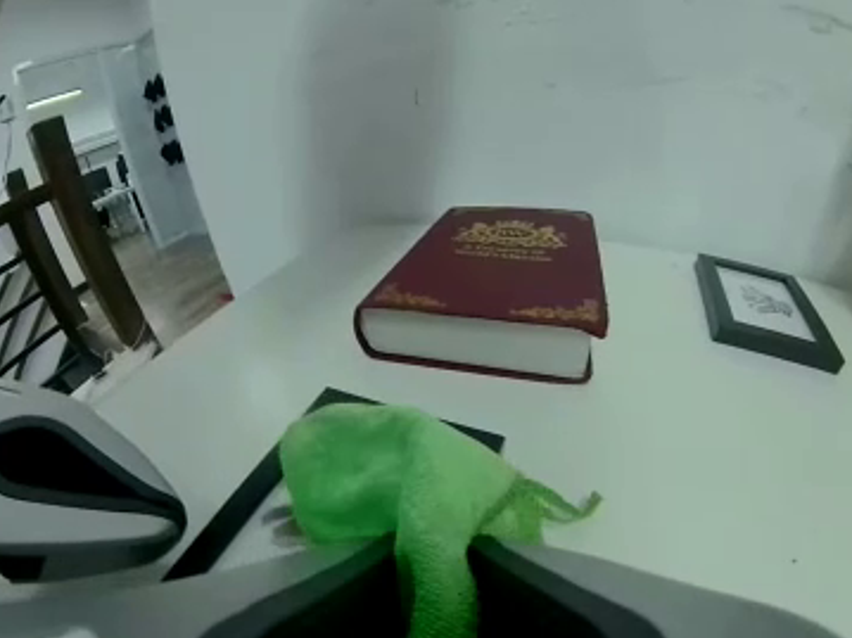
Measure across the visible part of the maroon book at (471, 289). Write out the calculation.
Physical span ≈ 14.7 cm
Edge pixels: (380, 283), (603, 299)
Span in pixels = √((603 − 380)² + (299 − 283)²) = 224 px
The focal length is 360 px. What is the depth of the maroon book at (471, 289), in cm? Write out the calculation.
Distance = focal length × physical span / span in pixels = 360 × 14.7 / 224 = 23.6 cm
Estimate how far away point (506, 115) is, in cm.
35.6
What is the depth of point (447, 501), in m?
0.10
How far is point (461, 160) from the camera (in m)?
0.41
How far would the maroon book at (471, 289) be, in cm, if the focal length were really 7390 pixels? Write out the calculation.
Distance = focal length × physical span / span in pixels = 7390 × 14.7 / 224 = 485.0 cm
